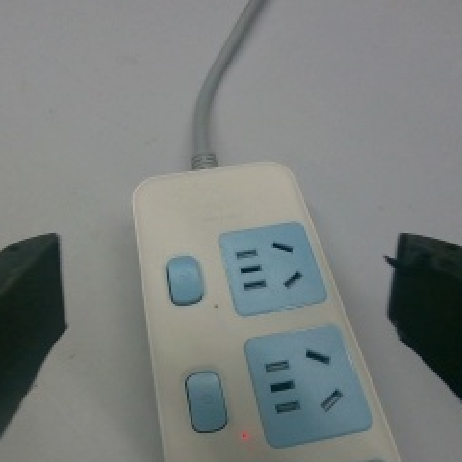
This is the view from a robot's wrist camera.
Q1. On a mirror-reversed display of this view, which side of the small blue button at pixel (183, 274) would the white power strip at pixel (266, 391) show up on, left or right?
A1. left

Q2. With image x growing to the right, if the target is the small blue button at pixel (183, 274) and the gripper is at the white power strip at pixel (266, 391), is the error (target x minus gripper x) negative or positive?
A2. negative

